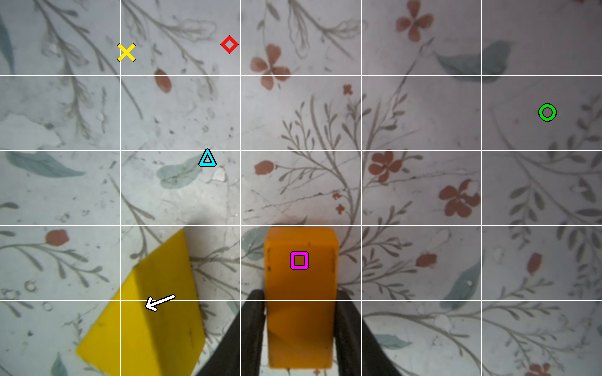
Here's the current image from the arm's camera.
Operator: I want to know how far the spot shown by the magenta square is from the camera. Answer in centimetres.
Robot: 8.0 cm
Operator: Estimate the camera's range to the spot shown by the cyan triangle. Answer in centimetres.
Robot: 8.8 cm
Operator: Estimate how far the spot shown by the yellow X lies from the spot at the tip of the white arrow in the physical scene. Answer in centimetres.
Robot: 8.7 cm
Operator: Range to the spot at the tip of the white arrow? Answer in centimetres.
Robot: 7.0 cm
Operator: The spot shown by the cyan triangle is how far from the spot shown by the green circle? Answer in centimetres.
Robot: 13.7 cm
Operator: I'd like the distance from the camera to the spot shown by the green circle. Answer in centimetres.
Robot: 8.3 cm
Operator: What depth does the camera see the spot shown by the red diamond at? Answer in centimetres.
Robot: 7.9 cm
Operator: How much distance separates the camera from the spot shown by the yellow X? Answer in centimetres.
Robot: 8.0 cm
